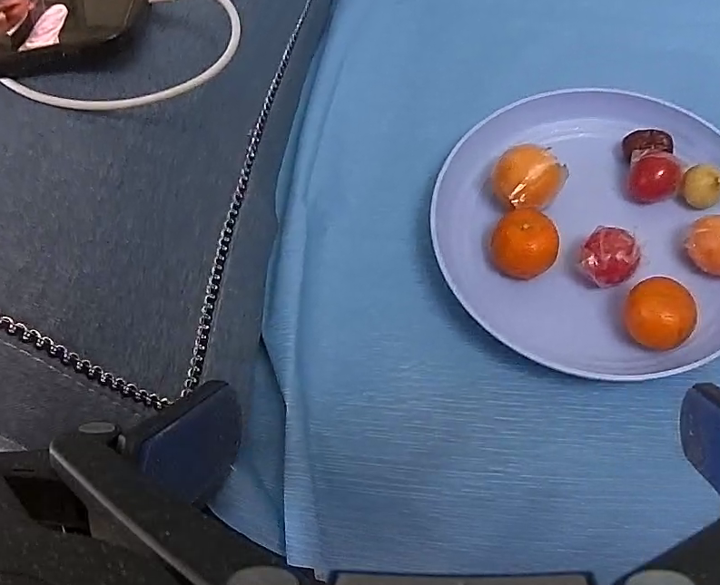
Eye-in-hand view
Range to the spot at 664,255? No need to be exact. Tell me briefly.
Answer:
The depth of the spot at 664,255 is 35 cm.
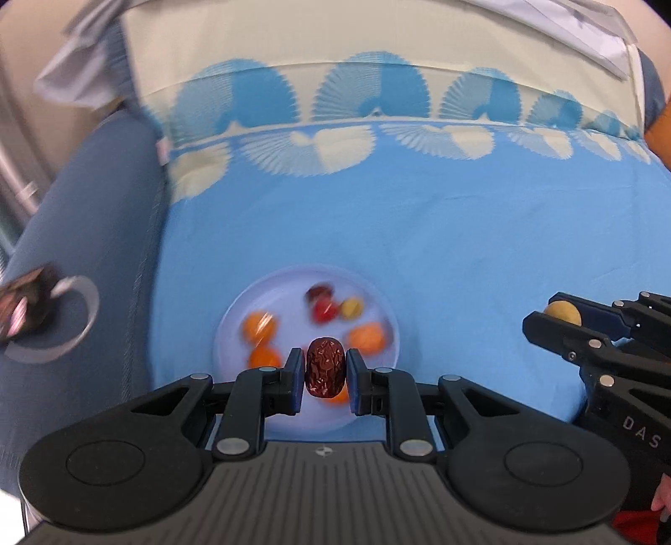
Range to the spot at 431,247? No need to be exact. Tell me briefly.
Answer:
The depth of the spot at 431,247 is 42 cm.
